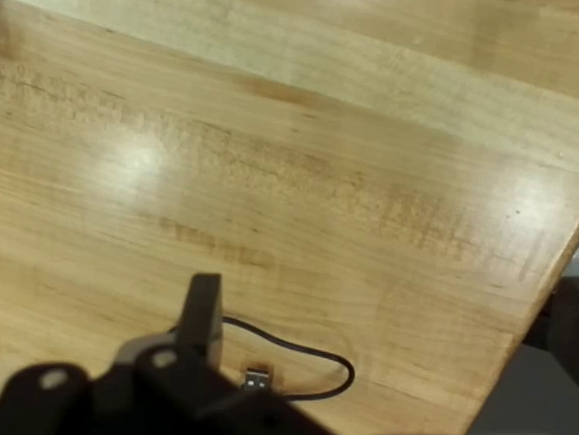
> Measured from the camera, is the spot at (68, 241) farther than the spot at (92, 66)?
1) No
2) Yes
2)
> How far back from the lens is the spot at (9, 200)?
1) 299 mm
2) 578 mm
1)
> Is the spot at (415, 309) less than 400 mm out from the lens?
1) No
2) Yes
2)
